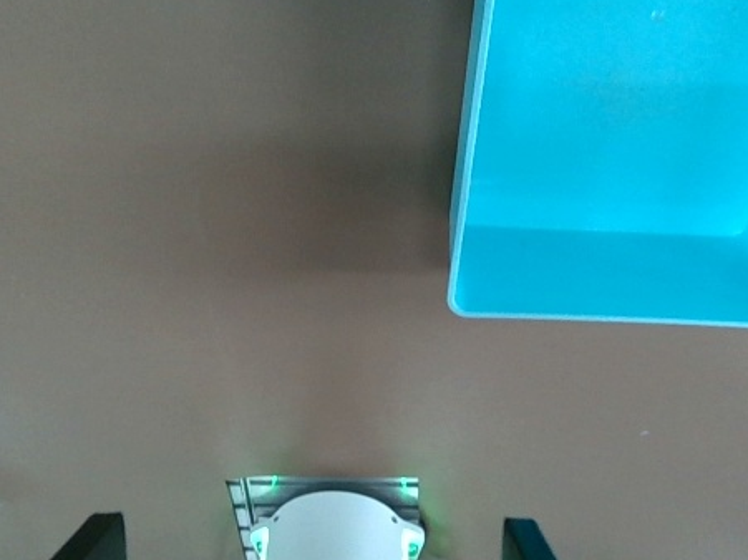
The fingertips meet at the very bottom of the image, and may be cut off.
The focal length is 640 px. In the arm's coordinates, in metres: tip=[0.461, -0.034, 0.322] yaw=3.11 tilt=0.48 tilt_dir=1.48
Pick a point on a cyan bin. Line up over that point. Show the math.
Cyan bin: pixel (626, 274)
Where the gripper would land: (354, 120)
Offset right in the image ≈ 0.184 m
Offset up in the image ≈ -0.087 m
Image right, in the arm's axes = (cos(yaw), sin(yaw)) = (cos(3.11), sin(3.11)) = (-1.000, 0.032)
Image up, in the arm's axes = (-sin(yaw), cos(yaw)) = (-0.032, -1.000)
Move = offset right * image right + offset up * image up = 0.184 * (-1.000, 0.032) + (-0.087) * (-0.032, -1.000) = (-0.181, 0.093) m
Goal = tip + move = (0.461, -0.034) + (-0.181, 0.093) = (0.280, 0.059) m
Length of the move = sqrt((-0.181)^2 + 0.093^2) = 0.203 m
Lined up before the move (within 0.02 m)? 0.203 >= 0.02, so no
